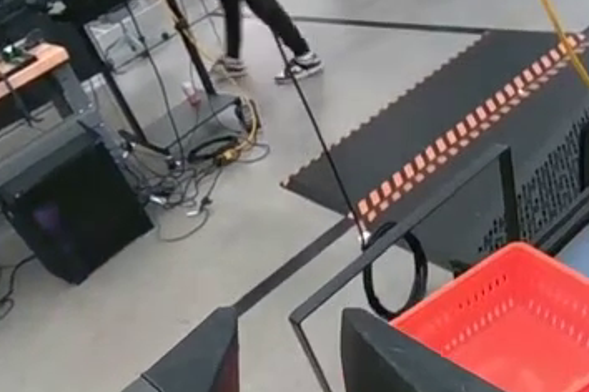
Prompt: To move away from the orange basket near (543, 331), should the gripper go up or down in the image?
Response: Up

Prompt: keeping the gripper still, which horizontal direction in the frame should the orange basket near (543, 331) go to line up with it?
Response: Left

